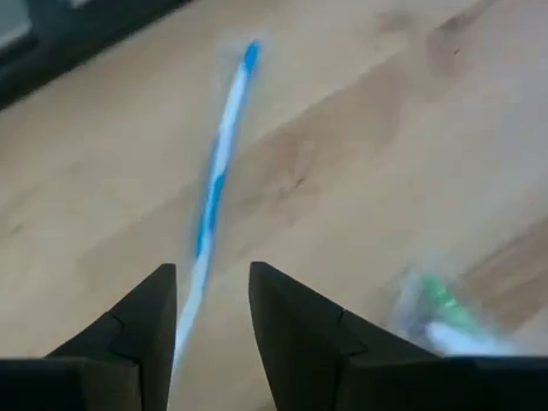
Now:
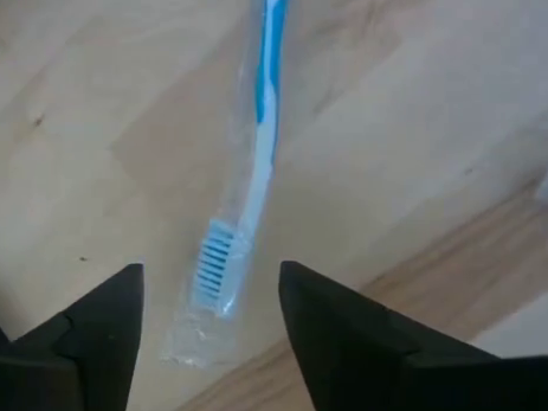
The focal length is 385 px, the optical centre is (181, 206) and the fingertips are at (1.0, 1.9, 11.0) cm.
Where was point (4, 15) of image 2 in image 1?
[15, 141]
